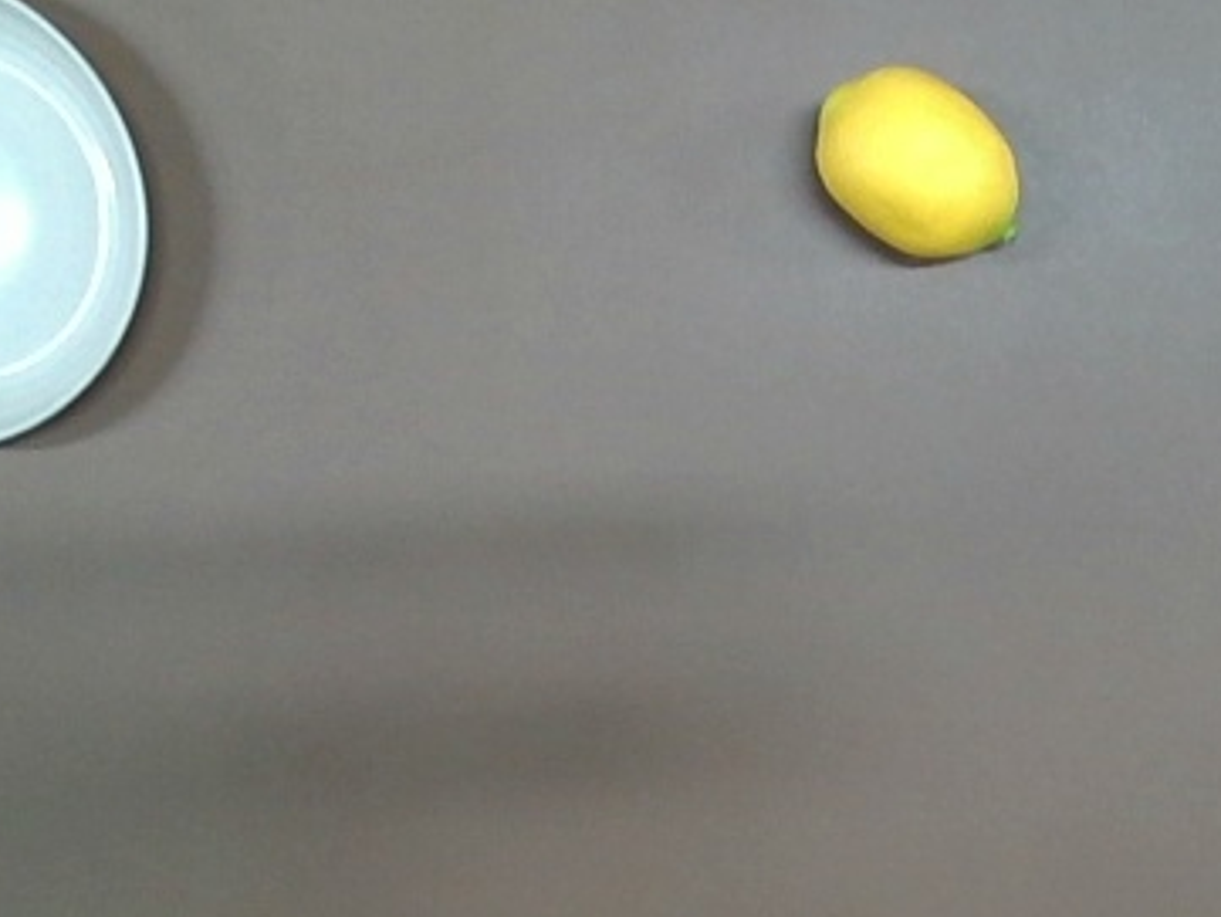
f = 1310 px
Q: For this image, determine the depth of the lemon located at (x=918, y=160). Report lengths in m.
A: Roughly 0.510 m
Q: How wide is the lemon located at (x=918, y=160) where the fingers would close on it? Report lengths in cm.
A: Roughly 9.1 cm
